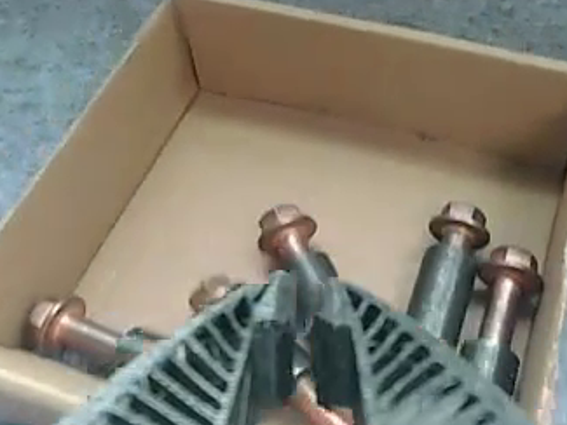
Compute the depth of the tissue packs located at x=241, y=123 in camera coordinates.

This photo doesn't show any tissue packs.

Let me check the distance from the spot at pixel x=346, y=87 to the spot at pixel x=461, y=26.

About 7.6 centimetres

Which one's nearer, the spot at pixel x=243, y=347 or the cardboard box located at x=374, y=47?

The spot at pixel x=243, y=347

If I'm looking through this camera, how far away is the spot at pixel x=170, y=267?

About 27.2 centimetres

